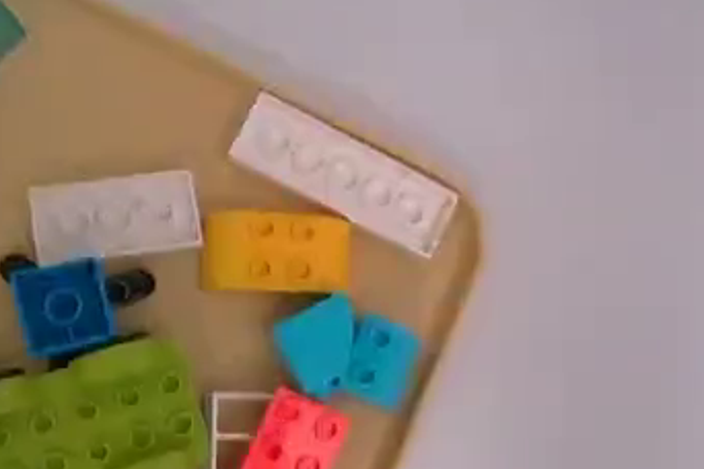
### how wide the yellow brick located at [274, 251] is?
approximately 0.033 m

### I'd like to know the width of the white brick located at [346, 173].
approximately 0.032 m

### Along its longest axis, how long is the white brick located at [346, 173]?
approximately 0.096 m

